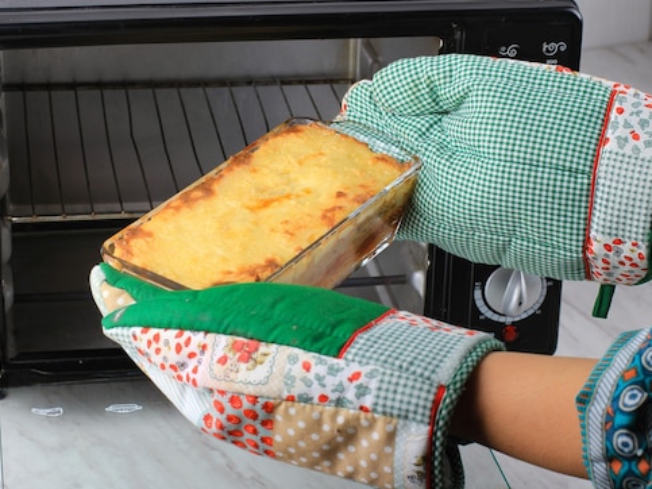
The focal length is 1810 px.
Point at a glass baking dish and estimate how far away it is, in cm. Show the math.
Location: (315, 253)
Edge pixels: (101, 253), (401, 218)
Size in pixels = sqrt((401 - 101)^2 + (253 - 218)^2) = 302 px
Physical size ≈ 20.3 cm
Depth = focal length * physical size / size in pixels = 1810 * 20.3 / 302 = 121.7 cm
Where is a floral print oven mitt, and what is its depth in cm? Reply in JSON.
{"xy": [525, 162], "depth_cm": 121.4}
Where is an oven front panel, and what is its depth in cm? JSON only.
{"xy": [151, 145], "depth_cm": 159.7}
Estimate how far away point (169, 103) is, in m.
1.591
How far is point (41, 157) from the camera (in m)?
1.586
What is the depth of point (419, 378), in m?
1.029
